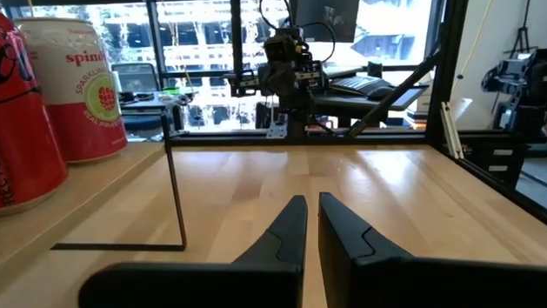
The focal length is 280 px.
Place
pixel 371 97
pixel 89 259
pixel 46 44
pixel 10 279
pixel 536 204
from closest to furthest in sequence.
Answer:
1. pixel 10 279
2. pixel 46 44
3. pixel 89 259
4. pixel 536 204
5. pixel 371 97

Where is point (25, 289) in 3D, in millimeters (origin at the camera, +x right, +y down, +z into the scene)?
(-274, 150, 310)

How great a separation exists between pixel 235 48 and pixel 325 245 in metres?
1.346

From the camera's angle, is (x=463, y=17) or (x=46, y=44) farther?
(x=463, y=17)

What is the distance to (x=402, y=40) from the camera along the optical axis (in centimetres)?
346.3

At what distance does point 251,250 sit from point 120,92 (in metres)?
2.597

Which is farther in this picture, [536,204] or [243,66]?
[243,66]

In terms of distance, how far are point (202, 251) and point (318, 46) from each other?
1.105 metres

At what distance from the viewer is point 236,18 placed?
49.55 inches

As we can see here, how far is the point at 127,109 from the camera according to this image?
200.3cm

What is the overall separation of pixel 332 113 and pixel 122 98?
1.818 meters

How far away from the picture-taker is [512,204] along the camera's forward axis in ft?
1.474

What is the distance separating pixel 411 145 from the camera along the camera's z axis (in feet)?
2.412

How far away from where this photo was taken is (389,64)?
357.3 cm

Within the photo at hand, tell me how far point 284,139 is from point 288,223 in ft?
2.264

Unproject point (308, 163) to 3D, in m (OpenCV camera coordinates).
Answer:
(0.079, 0.021, 0.643)

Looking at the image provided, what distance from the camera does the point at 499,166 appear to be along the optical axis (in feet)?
2.411

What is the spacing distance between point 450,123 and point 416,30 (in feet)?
11.009

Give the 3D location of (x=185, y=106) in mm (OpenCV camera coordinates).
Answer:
(-729, -393, 2349)

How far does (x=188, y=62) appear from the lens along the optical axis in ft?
11.537

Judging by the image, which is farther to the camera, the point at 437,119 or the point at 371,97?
the point at 371,97

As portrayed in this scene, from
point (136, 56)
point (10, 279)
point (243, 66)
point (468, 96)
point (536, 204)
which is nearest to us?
point (10, 279)

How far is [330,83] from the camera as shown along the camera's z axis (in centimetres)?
118.2
